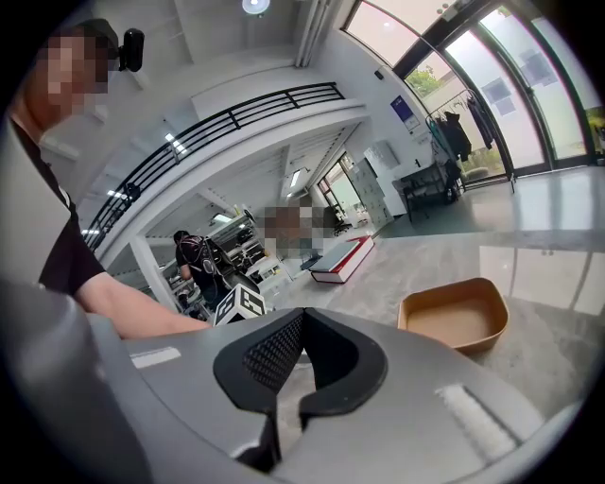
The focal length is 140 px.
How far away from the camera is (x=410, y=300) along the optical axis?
0.22 meters

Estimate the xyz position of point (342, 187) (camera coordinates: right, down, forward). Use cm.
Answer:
(138.2, -188.1, 494.9)

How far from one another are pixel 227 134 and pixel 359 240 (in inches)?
115.47

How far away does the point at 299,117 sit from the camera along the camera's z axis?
6.841 ft

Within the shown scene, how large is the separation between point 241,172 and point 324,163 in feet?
10.23

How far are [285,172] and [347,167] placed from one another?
7.048 feet

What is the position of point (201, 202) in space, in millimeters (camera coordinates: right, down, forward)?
(-2448, -864, 2909)

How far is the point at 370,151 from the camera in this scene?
2.73 metres

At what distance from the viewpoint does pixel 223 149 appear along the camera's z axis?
1863 millimetres

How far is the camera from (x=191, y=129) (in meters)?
1.86

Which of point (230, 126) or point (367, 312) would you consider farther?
point (230, 126)

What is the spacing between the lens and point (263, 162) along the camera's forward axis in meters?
2.94

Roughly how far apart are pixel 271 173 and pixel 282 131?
5.620ft

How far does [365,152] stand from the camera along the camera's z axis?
2.85 meters

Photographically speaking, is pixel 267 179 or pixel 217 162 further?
pixel 267 179

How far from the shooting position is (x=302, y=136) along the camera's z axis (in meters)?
2.27

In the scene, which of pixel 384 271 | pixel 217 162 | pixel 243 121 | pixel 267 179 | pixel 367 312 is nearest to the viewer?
pixel 367 312
